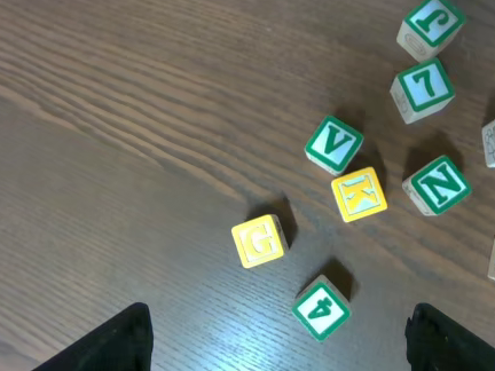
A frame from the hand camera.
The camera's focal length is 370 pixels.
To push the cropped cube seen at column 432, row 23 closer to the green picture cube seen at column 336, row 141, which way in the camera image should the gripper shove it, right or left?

left

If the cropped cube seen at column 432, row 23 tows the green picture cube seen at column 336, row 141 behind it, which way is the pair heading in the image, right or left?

right

